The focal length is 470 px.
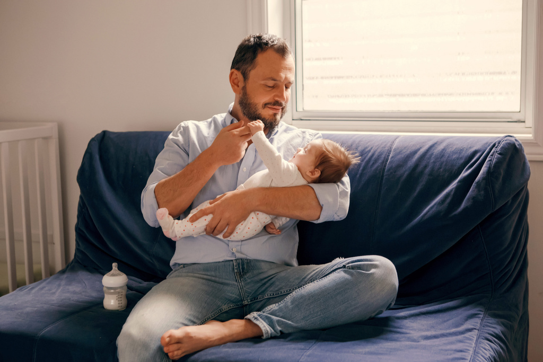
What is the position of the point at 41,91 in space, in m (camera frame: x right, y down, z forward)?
(-1.28, -0.50, 2.60)

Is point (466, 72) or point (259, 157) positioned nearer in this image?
point (259, 157)

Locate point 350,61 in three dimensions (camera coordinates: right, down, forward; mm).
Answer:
(378, -569, 2230)

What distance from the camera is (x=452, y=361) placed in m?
1.16

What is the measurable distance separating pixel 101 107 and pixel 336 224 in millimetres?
1489

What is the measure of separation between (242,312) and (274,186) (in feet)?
1.35

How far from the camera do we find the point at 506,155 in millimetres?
1490

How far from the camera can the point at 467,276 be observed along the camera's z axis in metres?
1.52

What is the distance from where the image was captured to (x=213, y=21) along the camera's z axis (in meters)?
2.22

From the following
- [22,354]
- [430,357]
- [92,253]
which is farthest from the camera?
[92,253]

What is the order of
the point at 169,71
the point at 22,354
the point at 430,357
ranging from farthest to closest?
the point at 169,71, the point at 22,354, the point at 430,357

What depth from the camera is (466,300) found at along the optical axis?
4.81 ft

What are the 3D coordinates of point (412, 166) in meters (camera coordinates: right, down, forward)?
(0.50, -0.05, 1.65)

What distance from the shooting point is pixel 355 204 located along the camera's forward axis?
169 centimetres

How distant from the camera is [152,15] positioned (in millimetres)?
2324

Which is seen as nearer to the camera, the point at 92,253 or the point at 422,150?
the point at 422,150

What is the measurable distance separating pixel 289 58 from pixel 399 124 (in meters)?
0.73

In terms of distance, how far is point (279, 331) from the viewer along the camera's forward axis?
1323mm

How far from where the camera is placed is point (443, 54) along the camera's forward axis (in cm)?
207

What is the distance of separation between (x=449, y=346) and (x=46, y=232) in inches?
79.5

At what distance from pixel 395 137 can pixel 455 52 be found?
57 cm

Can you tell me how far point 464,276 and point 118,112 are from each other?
6.04ft

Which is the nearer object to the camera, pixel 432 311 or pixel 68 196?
pixel 432 311
